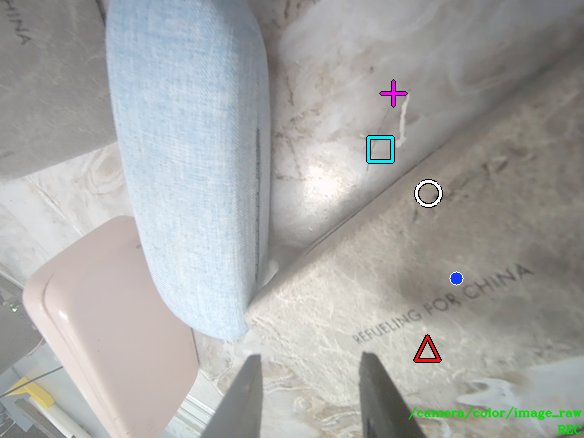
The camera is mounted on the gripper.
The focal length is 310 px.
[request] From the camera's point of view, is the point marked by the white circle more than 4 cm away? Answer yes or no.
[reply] Yes.
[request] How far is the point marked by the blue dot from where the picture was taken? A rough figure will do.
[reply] Roughly 9 cm.
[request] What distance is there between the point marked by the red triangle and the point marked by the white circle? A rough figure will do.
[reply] My estimate is 6 cm.
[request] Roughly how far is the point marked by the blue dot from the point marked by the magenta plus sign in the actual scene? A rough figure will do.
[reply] Roughly 6 cm in a straight line.
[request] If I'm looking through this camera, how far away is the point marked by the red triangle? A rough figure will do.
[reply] Roughly 11 cm.
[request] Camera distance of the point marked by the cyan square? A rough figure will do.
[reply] Depth: 11 cm.
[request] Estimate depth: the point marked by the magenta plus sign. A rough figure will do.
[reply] Approximately 10 cm.
